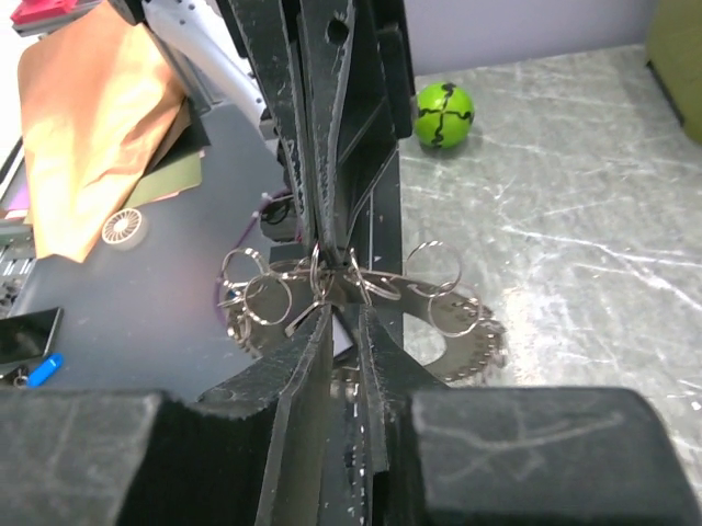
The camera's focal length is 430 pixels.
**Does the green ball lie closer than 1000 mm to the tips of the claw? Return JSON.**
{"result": true}

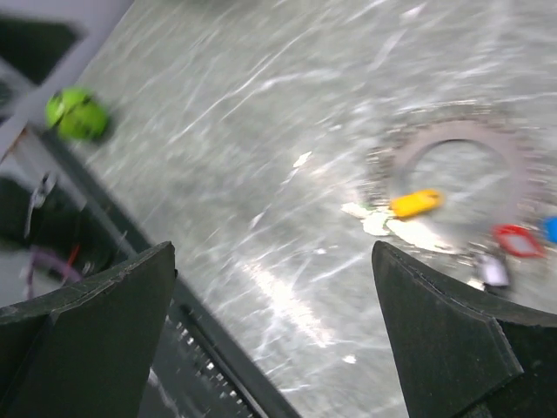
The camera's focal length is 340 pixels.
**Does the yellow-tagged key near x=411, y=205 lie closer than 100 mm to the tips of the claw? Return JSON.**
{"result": false}

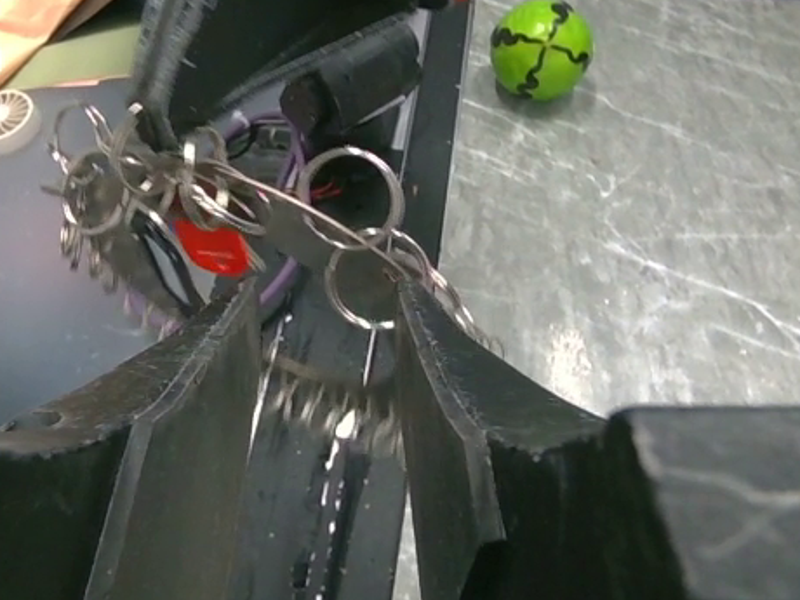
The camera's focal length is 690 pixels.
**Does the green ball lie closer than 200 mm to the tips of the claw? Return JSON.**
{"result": false}

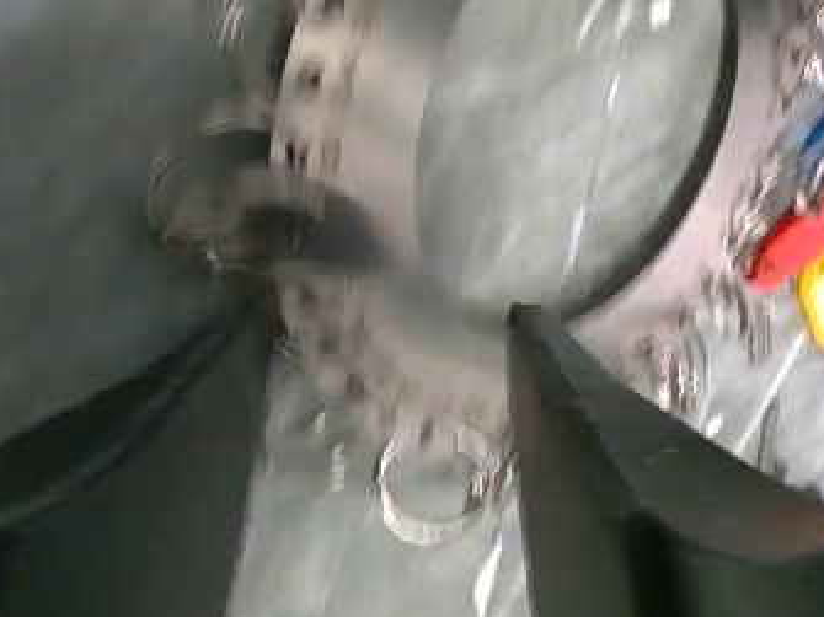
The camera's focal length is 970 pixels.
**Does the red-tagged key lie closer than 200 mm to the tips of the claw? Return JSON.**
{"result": true}

